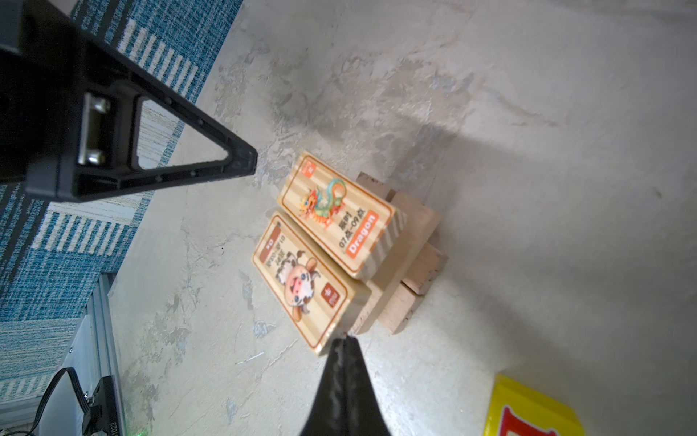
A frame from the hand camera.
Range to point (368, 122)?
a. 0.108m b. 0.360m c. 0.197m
c
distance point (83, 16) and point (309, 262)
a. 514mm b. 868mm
a
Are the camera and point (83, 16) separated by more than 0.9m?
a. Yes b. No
b
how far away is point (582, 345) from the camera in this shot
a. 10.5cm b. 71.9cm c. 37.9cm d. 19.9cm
a
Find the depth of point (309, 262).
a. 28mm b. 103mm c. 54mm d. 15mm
b
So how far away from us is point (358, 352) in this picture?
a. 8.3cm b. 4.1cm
a
